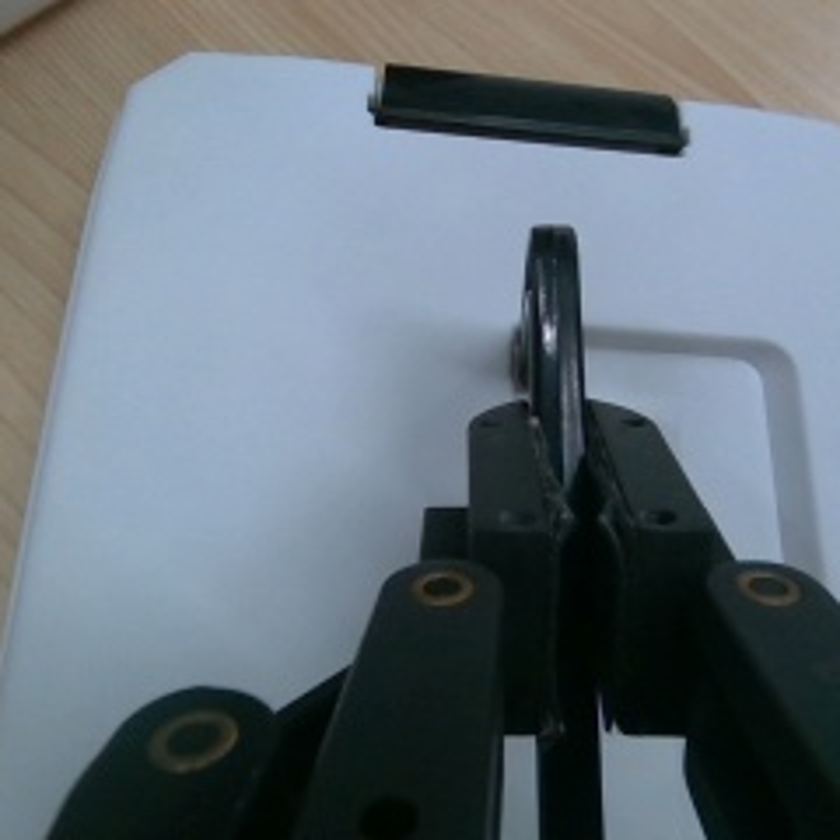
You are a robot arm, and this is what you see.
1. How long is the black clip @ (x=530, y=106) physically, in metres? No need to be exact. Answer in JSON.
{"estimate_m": 0.07}
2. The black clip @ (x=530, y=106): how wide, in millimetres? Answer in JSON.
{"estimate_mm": 13}
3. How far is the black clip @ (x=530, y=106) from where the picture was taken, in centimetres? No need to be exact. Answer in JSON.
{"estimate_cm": 17}
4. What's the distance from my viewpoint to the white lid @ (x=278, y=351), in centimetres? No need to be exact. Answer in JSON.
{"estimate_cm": 15}
